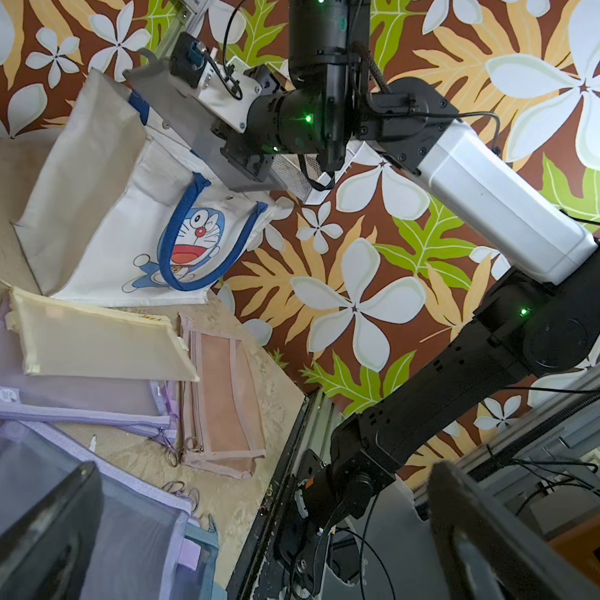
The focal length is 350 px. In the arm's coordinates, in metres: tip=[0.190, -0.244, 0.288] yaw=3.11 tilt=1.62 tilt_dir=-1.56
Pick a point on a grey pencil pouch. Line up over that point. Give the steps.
Grey pencil pouch: pixel (73, 502)
Going straight down, the gripper lands: below the image
Error right in the image ≈ -0.041 m
Error up in the image ≈ -0.013 m, after correcting for the viewing angle (in raw pixels, the point is above the landing spot)
Image right, in the arm's axes = (cos(yaw), sin(yaw)) = (cos(3.11), sin(3.11)) = (-1.000, 0.032)
Image up, in the arm's axes = (-sin(yaw), cos(yaw)) = (-0.032, -1.000)
Move = error right · image right + error up · image up = -0.041 · (-1.000, 0.032) + (-0.013) · (-0.032, -1.000) = (0.041, 0.012) m
Goal = tip + move = (0.190, -0.244) + (0.041, 0.012) = (0.231, -0.232) m
Distance to move = √(0.041² + 0.012²) = 0.043 m
Already lined up (within 0.02 m)? 0.043 ≥ 0.02, so no
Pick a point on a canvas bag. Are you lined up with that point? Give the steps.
Canvas bag: pixel (105, 221)
Going straight down, the gripper lands: below the image
Error right in the image ≈ -0.138 m
Error up in the image ≈ 0.331 m
Image right, in the arm's axes = (cos(yaw), sin(yaw)) = (cos(3.11), sin(3.11)) = (-1.000, 0.032)
Image up, in the arm's axes = (-sin(yaw), cos(yaw)) = (-0.032, -1.000)
Move = error right · image right + error up · image up = -0.138 · (-1.000, 0.032) + 0.331 · (-0.032, -1.000) = (0.127, -0.335) m
Goal = tip + move = (0.190, -0.244) + (0.127, -0.335) = (0.317, -0.579) m
Distance to move = √(0.127² + (-0.335)²) = 0.358 m
Lined up (within 0.02 m)? 0.358 ≥ 0.02, so no
